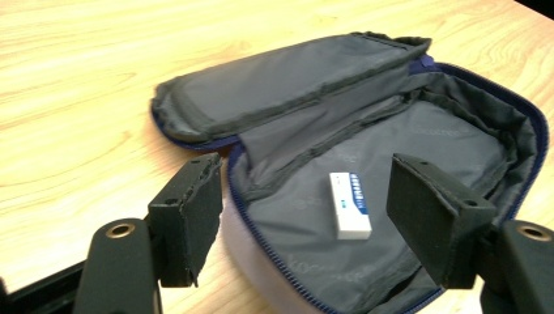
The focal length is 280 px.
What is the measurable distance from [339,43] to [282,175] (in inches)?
5.33

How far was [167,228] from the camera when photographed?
0.07 m

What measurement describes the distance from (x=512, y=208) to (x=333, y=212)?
0.293 feet

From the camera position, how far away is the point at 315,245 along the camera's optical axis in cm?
16.0

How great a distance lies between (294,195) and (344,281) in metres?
0.06

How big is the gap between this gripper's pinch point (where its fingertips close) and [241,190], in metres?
0.07

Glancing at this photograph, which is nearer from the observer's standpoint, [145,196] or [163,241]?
[163,241]

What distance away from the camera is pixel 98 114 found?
0.21 m

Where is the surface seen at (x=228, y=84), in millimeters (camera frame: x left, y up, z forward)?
(35, 53, 204)

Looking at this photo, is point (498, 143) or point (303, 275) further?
point (498, 143)

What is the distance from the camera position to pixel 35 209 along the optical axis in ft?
0.54

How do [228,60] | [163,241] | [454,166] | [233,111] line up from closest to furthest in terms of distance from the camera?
[163,241] < [233,111] < [454,166] < [228,60]

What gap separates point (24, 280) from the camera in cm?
14.4

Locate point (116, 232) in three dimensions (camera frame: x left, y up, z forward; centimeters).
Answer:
(3.8, -1.8, 6.7)

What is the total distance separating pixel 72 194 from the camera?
6.79 inches

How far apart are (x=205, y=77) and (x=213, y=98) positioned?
0.03 m

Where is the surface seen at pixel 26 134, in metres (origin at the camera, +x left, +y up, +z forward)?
(0.172, 0.016, 0.193)

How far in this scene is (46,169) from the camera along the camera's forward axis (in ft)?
0.59

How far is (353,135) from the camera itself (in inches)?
8.48

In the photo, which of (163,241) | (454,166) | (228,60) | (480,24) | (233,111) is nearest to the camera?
(163,241)

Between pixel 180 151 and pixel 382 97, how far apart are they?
6.28 inches

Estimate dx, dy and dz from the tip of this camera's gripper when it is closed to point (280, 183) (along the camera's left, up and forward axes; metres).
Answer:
(0.008, -0.010, 0.071)

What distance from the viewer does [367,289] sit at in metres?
0.14

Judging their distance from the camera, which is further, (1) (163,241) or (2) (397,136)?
(2) (397,136)

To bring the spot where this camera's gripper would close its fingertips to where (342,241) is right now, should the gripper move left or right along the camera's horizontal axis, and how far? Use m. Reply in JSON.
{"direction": "right", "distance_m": 0.028}

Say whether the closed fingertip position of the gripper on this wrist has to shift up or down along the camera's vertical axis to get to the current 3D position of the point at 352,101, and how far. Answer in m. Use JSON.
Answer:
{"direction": "up", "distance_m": 0.048}

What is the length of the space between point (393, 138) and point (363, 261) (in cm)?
10.4
